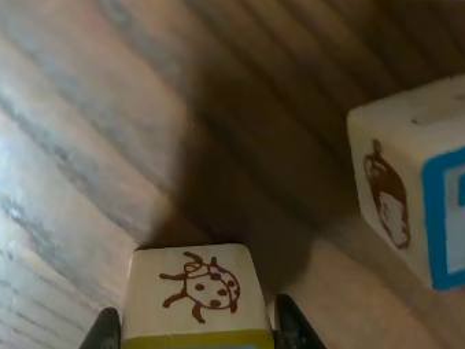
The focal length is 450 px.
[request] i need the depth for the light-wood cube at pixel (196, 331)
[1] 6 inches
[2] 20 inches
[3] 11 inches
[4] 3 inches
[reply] [4] 3 inches
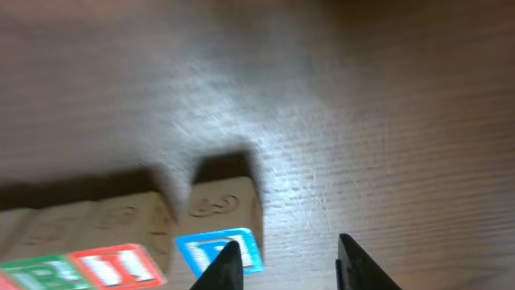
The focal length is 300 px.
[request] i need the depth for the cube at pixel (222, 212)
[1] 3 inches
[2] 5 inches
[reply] [2] 5 inches
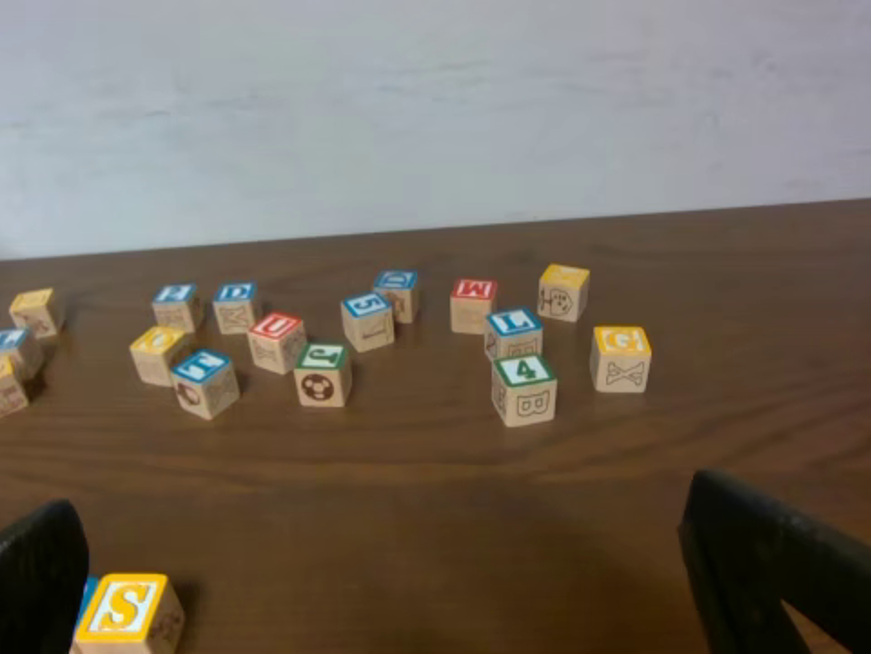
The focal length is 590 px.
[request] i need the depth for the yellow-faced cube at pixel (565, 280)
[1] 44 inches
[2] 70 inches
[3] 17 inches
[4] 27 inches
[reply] [3] 17 inches
